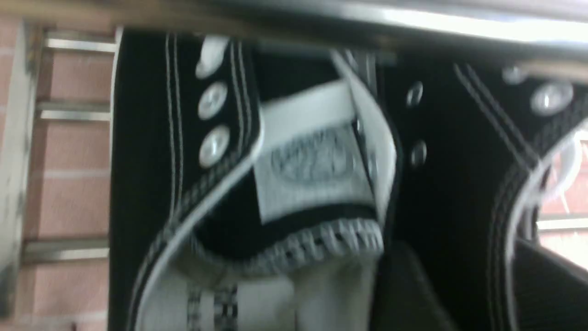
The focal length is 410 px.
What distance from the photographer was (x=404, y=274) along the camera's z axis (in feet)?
0.32

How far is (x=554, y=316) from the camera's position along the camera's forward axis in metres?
0.09

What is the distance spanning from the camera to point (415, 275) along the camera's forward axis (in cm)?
9.6

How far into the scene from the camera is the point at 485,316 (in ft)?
0.34

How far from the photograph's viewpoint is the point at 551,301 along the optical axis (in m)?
0.10

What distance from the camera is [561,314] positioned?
0.301 feet

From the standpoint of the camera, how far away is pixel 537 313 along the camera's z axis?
0.10m
